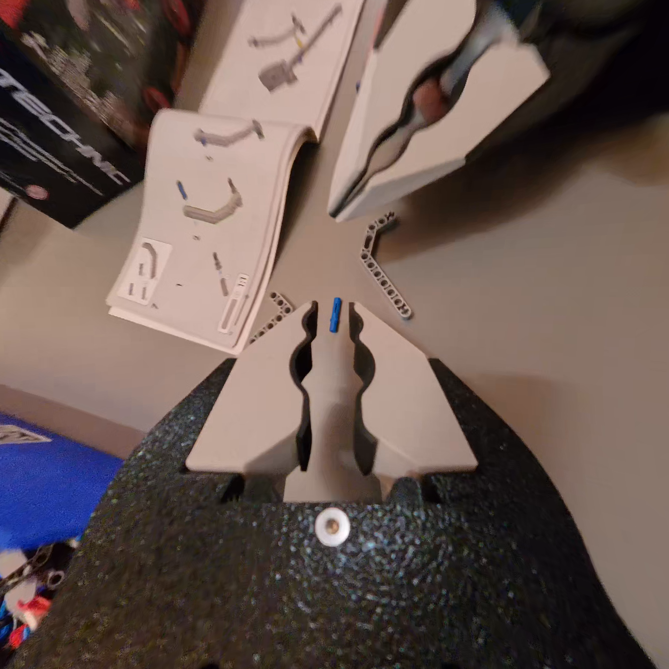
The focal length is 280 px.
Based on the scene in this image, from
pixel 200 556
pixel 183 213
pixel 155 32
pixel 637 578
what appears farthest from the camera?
pixel 155 32

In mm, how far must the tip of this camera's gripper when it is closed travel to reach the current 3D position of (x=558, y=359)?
132

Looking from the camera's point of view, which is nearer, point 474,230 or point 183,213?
point 474,230

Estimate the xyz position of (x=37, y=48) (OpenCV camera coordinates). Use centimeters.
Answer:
(-18.3, -17.6, 17.3)

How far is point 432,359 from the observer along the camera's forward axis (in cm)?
9.6

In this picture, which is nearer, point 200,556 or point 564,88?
point 200,556

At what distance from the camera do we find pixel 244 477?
0.062 m

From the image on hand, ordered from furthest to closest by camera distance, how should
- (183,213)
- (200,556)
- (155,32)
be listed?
(155,32) > (183,213) > (200,556)

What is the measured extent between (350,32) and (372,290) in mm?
247

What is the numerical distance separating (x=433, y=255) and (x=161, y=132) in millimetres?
233

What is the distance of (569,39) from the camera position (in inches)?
4.37

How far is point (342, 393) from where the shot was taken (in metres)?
0.179

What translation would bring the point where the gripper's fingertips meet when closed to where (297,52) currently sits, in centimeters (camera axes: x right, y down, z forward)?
(-3.4, -24.5, 10.5)

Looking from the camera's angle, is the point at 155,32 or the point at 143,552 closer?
the point at 143,552

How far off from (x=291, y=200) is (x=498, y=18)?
0.488 feet

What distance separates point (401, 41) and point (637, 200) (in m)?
0.175

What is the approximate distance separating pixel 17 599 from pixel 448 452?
27.5 centimetres

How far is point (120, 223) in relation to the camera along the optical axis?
0.250 metres

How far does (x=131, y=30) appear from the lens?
22.7 cm

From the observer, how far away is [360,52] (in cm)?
24.6

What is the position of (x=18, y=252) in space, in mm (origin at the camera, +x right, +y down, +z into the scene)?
(-300, -78, 266)

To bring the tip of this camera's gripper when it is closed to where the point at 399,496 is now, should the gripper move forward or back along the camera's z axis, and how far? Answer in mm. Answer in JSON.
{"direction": "back", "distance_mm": 95}

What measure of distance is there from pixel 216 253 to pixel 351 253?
0.343 feet

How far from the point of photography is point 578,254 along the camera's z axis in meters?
0.172

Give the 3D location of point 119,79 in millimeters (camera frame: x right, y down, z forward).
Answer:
(-170, -202, 222)

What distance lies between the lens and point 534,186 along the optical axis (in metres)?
0.188

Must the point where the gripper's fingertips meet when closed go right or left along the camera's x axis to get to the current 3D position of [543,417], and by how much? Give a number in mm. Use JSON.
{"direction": "right", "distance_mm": 116}
